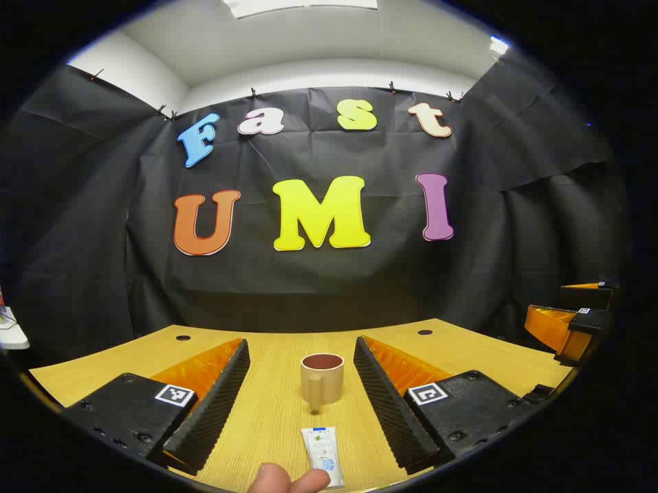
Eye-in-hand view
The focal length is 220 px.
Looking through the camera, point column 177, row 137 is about 77.7 centimeters away.
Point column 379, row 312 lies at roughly 74.3 centimeters from the camera.
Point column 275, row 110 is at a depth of 82.3 centimeters.
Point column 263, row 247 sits 72.9 centimeters from the camera.
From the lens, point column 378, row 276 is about 74.7 centimeters away.
